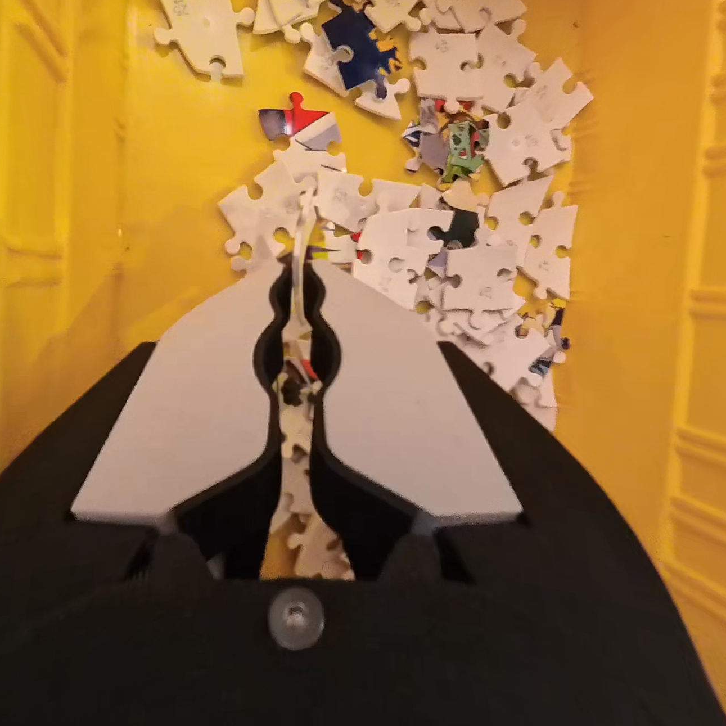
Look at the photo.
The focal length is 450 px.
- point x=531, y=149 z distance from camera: 183 mm
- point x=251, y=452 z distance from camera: 72 mm
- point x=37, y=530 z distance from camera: 59 mm
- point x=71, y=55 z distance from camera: 89 mm
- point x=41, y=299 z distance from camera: 88 mm
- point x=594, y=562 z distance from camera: 66 mm
